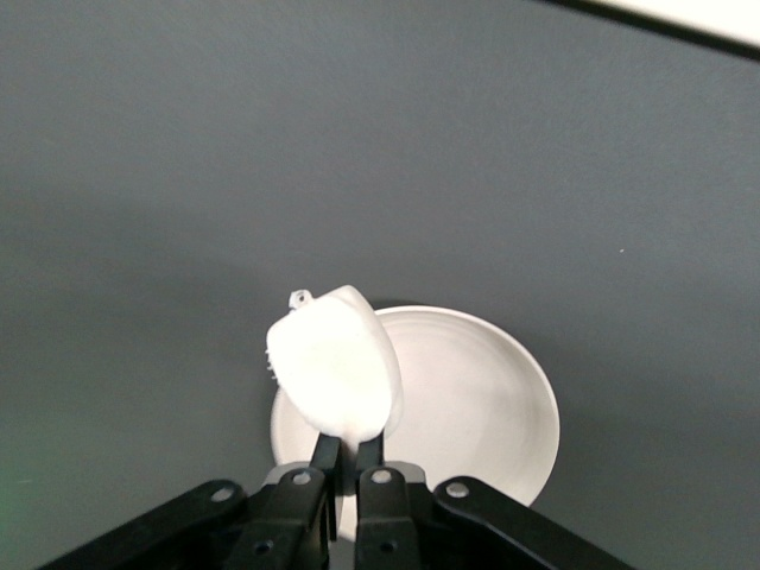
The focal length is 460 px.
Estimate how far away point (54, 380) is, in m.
0.350
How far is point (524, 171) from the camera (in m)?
0.286
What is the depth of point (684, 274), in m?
0.299
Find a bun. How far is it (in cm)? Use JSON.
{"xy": [335, 373], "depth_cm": 15.9}
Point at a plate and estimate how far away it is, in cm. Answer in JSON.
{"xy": [475, 405], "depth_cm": 32.9}
